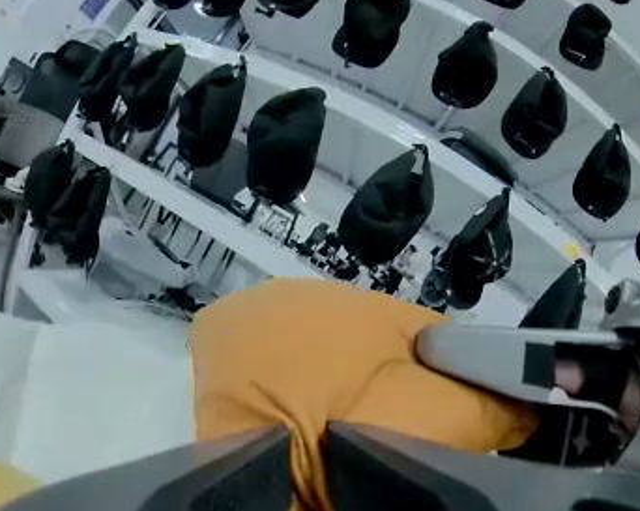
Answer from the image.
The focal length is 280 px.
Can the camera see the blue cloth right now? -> no
